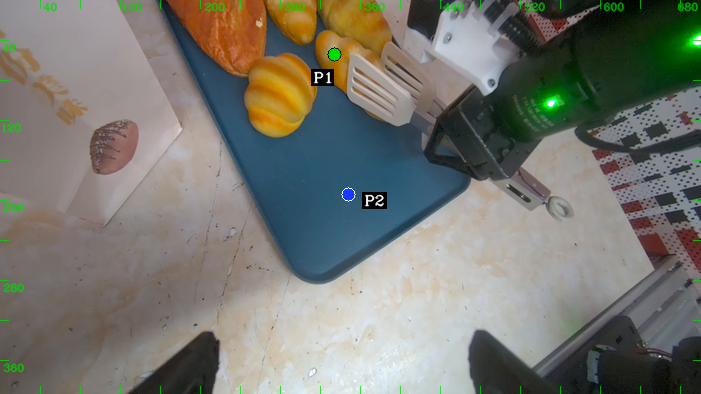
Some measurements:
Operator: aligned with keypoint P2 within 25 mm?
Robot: No
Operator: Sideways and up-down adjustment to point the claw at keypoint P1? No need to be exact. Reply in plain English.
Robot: Centering the claw on keypoint P1 means moving it 7 mm to the left and 93 mm up.
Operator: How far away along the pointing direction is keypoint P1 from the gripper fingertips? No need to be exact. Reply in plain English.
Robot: In the gripper's forward direction, the gap from the tips to keypoint P1 measures 284 mm.
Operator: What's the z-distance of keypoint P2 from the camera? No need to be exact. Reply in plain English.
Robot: In camera coordinates, keypoint P2 has a depth of 292 mm.
